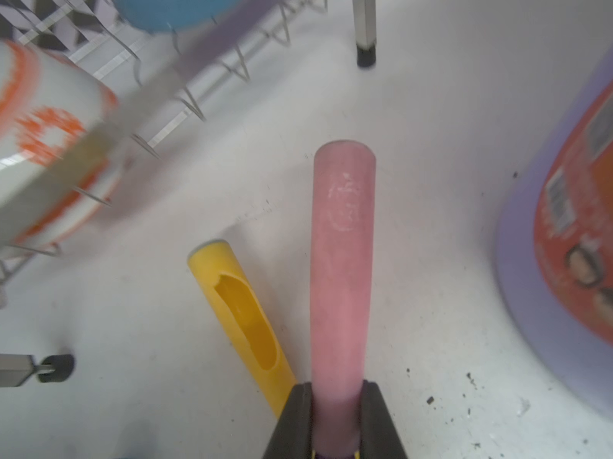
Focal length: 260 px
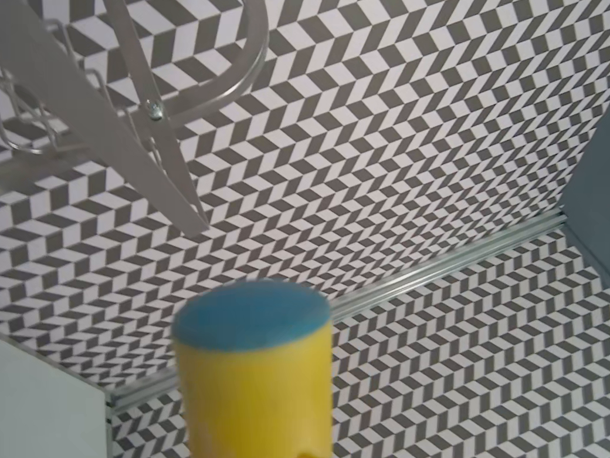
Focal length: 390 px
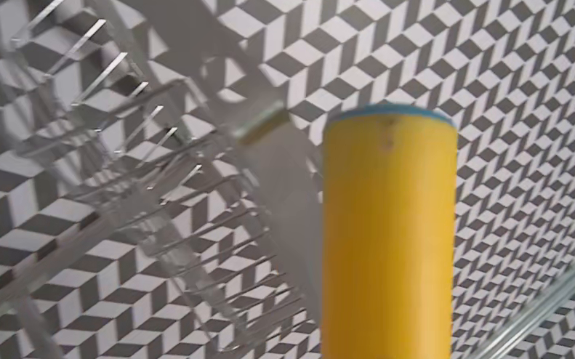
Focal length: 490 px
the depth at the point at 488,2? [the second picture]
16 in
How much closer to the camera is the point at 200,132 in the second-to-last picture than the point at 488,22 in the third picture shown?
4 in
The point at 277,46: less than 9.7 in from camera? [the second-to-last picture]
Nope
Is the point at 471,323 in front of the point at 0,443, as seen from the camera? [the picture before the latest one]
Nope
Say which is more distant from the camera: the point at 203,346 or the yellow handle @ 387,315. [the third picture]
The point at 203,346
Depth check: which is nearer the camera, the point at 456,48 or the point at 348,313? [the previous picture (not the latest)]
The point at 456,48
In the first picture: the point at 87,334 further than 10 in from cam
Nope
